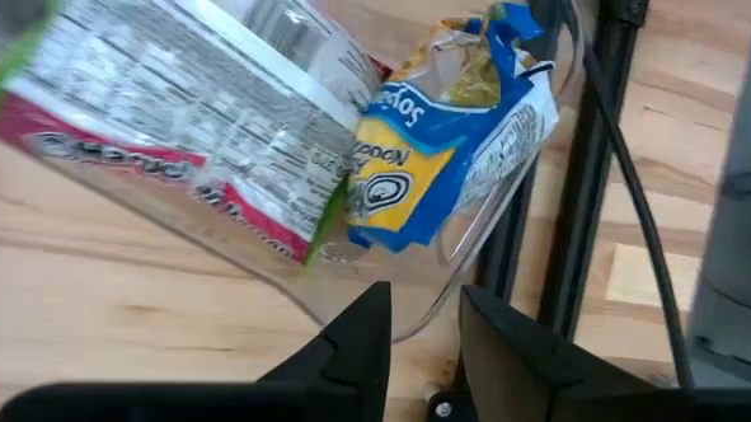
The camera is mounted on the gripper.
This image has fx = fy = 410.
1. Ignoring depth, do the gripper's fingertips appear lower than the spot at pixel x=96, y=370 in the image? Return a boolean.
False
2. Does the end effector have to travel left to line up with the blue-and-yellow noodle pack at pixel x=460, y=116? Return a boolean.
False
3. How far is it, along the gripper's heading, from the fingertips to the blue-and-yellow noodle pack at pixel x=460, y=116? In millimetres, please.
73
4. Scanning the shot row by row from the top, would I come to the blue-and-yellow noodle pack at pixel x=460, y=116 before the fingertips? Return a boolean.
True
